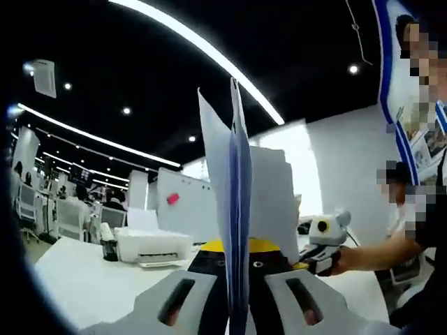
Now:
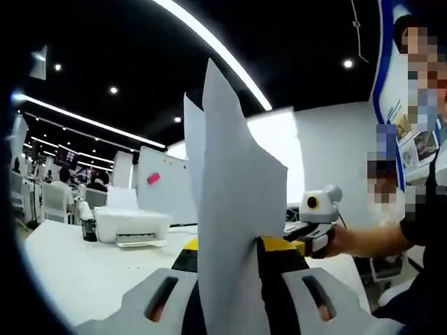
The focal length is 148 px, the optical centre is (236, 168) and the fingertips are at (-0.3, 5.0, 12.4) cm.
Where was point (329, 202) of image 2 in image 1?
[338, 226]
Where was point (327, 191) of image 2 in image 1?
[337, 215]
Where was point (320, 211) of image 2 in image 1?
[330, 235]
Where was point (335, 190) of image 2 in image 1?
[344, 214]
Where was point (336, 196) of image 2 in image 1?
[345, 220]
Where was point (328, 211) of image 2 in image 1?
[337, 234]
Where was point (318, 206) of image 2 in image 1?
[328, 230]
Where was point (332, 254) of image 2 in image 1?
[338, 272]
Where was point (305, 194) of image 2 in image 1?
[316, 218]
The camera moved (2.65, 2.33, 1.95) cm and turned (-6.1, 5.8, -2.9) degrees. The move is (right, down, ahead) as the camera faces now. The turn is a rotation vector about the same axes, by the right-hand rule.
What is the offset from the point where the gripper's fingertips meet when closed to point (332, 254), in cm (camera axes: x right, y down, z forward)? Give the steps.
Match in image 1: (338, 272)
Lens distortion: too large to triangulate
Depth by eye ~ 22.3 cm
Right of the camera ~ 20.5 cm
Down from the camera ~ 18.4 cm
Offset = (right, down, depth) - fingertips = (20.5, 18.4, 22.3) - (-0.3, 5.0, 12.4) = (20.8, 13.4, 9.9) cm
Would closing now pinch that exact spot? no
